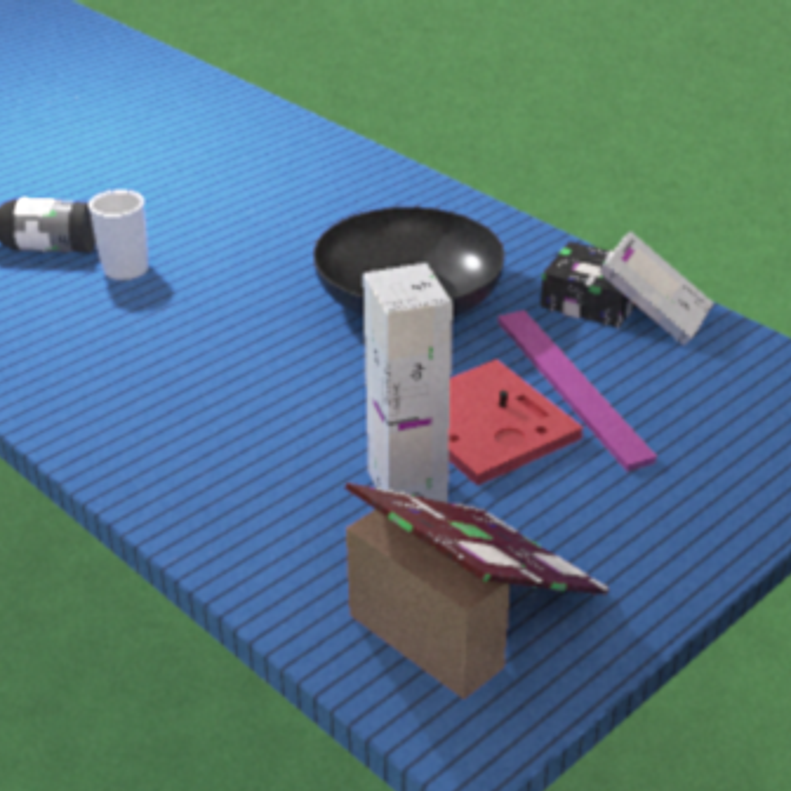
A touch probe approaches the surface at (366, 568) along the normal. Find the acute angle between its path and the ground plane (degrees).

0

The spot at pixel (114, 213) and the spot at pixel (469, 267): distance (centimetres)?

35.8

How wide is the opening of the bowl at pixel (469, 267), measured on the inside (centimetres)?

18.1

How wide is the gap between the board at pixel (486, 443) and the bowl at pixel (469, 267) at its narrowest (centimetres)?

6.3

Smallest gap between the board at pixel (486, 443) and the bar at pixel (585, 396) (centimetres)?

1.3

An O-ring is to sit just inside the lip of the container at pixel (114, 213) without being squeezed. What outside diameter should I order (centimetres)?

4.7

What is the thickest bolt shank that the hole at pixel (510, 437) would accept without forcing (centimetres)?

2.6

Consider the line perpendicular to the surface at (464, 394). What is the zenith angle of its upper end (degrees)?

0

